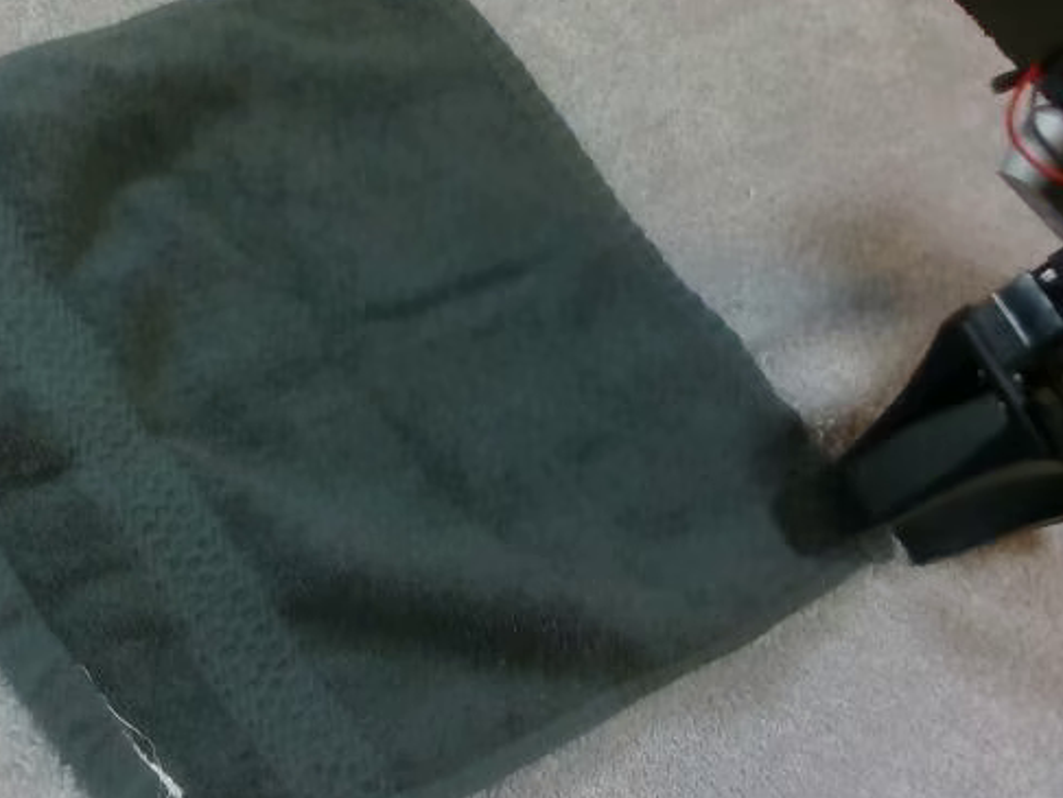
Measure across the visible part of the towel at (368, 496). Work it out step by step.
Real size ≈ 27.7 cm
Endpoints: (92, 31), (526, 762)
Size in pixels = sqrt((526 - 92)^2 + (762 - 31)^2) = 850 px
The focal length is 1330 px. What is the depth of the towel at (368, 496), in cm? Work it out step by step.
Distance from the camera = focal length * real size / size in pixels = 1330 * 27.7 / 850 = 43.3 cm
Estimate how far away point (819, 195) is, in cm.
52.5
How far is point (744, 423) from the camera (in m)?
0.458
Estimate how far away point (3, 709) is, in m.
0.338
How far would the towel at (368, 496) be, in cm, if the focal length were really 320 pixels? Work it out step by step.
Distance from the camera = focal length * real size / size in pixels = 320 * 27.7 / 850 = 10.4 cm
